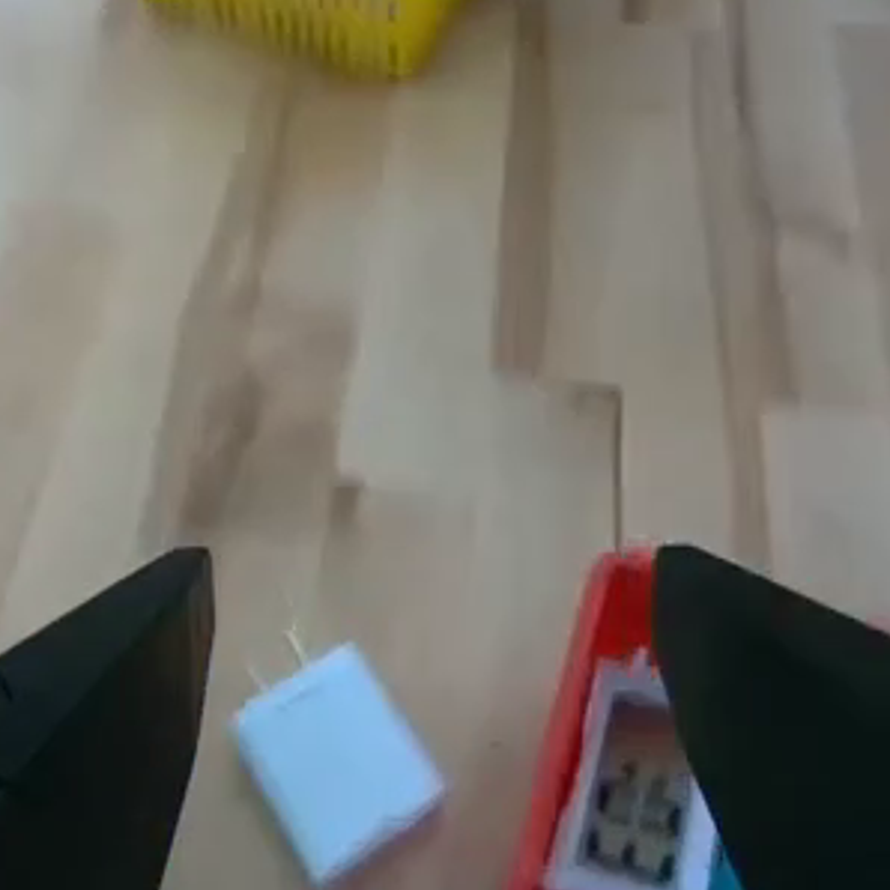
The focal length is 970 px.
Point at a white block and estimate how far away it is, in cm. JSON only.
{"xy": [335, 760], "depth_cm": 22.8}
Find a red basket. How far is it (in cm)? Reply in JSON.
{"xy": [616, 610], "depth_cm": 23.8}
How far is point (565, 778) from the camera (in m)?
0.222
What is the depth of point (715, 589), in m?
0.091
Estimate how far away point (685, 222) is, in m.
0.347
